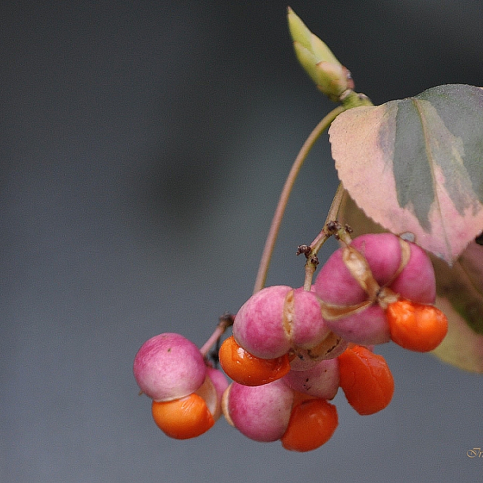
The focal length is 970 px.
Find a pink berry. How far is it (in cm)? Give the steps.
Location: (371, 286)
Opposite edges: (325, 320), (421, 249)
Size in pixels = √((421 - 325)² + (320 - 249)²) = 119 px
True size ≈ 1.2 cm
Distance = focal length × true size / size in pixels = 970 × 1.2 / 119 = 9.8 cm
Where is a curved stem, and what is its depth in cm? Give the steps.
Location: (286, 196)
Opposite edges: (253, 290), (338, 106)
Size in pixels = √((338 - 253)² + (290 - 106)²) = 203 px
True size ≈ 2.7 cm
Distance = focal length × true size / size in pixels = 970 × 2.7 / 203 = 12.9 cm
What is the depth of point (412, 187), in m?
0.10
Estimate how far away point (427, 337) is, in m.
0.10
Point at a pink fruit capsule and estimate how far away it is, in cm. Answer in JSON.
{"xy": [263, 323], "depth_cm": 10.2}
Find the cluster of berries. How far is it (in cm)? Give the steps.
Location: (301, 350)
Opposite edges: (155, 421), (434, 285)
Size in pixels = √((434 - 155)² + (421 - 285)²) = 310 px
True size ≈ 3.4 cm
Distance = focal length × true size / size in pixels = 970 × 3.4 / 310 = 10.6 cm
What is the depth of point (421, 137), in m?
0.10
